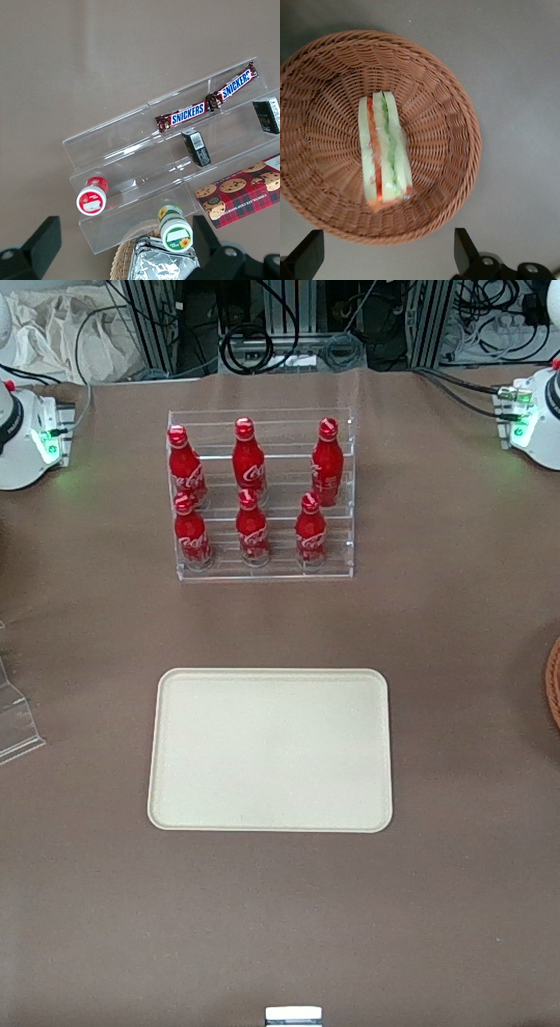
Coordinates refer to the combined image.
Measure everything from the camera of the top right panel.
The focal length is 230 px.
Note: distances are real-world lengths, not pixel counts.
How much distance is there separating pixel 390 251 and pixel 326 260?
0.390ft

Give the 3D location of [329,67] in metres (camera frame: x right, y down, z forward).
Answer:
(-0.116, -0.093, 0.291)

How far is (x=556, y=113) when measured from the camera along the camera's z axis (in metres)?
0.322

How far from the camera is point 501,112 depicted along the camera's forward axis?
12.80 inches

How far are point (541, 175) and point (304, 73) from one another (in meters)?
0.365

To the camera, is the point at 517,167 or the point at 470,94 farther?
the point at 517,167

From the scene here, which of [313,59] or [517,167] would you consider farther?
[517,167]

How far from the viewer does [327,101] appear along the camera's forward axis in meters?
0.315

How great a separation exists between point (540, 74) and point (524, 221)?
231 mm

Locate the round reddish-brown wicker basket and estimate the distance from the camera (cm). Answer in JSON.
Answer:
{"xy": [303, 116], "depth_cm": 31.8}

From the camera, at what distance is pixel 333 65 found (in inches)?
11.42

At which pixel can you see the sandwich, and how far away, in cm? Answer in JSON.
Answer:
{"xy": [385, 153], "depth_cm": 27.3}

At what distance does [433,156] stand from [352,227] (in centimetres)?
15.8

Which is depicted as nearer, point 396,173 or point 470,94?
point 396,173

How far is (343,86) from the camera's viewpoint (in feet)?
1.017

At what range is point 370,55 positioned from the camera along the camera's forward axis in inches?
11.07

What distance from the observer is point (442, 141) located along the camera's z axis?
33.0 cm

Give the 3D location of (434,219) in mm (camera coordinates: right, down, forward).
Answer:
(20, 112, 319)

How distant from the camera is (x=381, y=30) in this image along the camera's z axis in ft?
0.993
